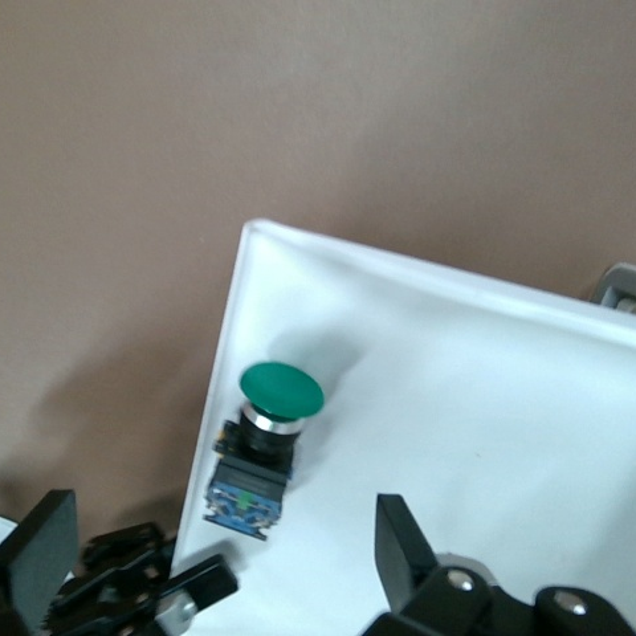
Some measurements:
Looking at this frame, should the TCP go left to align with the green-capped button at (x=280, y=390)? Nope
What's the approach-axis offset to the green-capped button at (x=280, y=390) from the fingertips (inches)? The remaining forward travel before the fingers are even with the green-capped button at (x=280, y=390) is 3.0 in.
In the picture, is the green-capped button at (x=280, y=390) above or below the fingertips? The green-capped button at (x=280, y=390) appears above the fingertips in the picture.
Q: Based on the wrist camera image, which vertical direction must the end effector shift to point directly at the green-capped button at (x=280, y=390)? From the wrist cam's viewpoint, getting the tool on the green-capped button at (x=280, y=390) means going up.
